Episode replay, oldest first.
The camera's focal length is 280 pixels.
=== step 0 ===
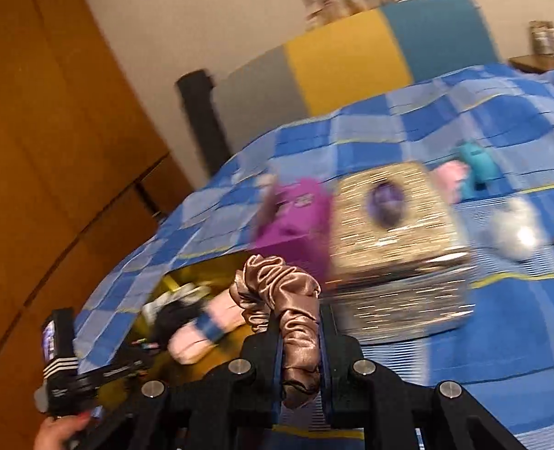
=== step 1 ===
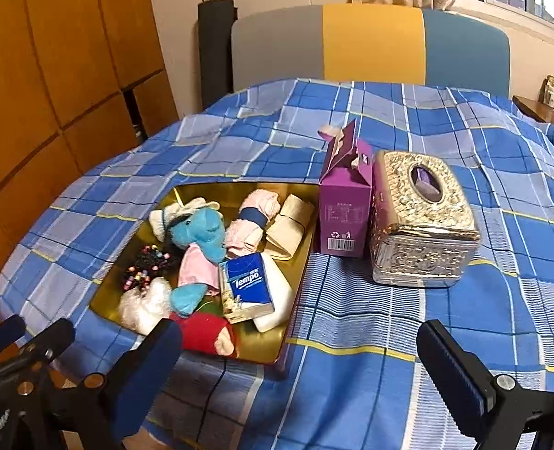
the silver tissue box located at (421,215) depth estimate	26.9 centimetres.
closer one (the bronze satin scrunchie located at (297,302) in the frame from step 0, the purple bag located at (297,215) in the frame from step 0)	The bronze satin scrunchie.
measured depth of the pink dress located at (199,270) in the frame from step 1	33.2 centimetres.
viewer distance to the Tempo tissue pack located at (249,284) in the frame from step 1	29.9 centimetres.
